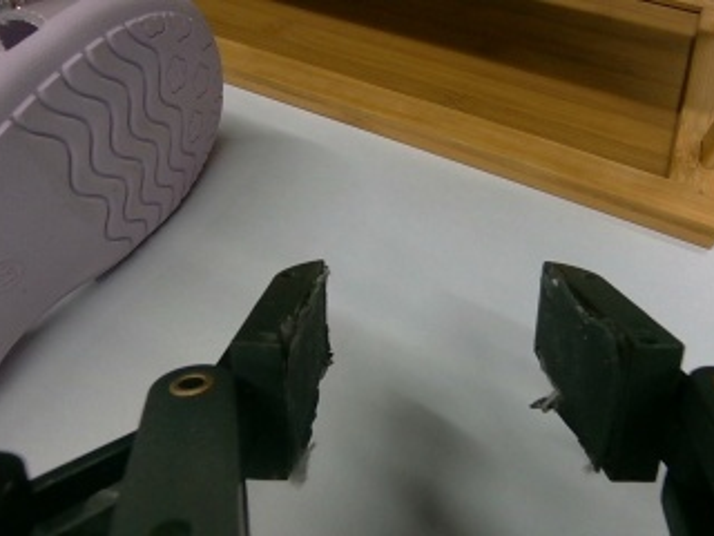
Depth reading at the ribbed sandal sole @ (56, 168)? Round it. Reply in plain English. The estimated depth of the ribbed sandal sole @ (56, 168) from the camera is 12 cm.
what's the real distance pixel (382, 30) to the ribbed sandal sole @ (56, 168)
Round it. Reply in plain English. The ribbed sandal sole @ (56, 168) lies at a distance from pixel (382, 30) of about 19 cm.
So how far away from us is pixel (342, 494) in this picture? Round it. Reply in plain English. In this image, the depth of pixel (342, 494) is roughly 11 cm.
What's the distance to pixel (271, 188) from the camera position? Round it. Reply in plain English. The camera sees pixel (271, 188) at a depth of 18 cm.
